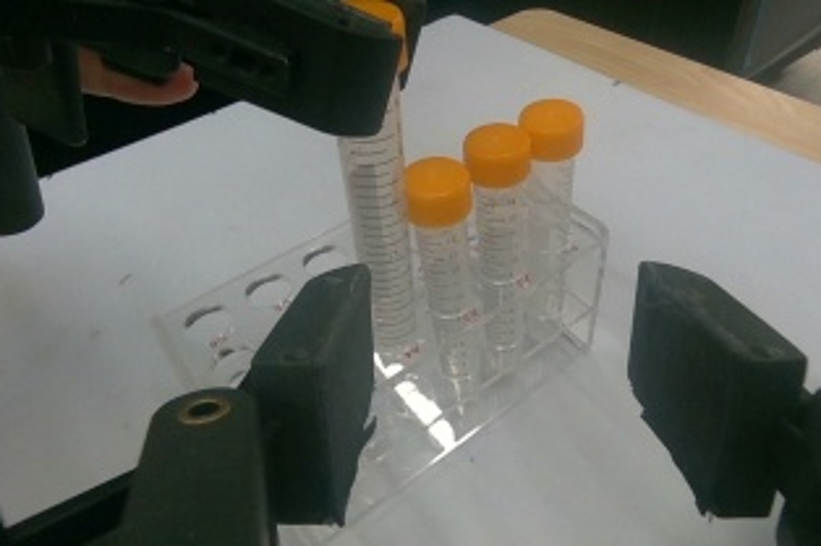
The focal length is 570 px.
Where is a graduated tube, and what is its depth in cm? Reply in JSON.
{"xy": [437, 178], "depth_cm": 16.1}
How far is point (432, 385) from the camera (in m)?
0.218
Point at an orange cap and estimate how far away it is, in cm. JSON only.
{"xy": [552, 121], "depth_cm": 17.8}
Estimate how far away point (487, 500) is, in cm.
22.4
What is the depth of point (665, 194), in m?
0.339
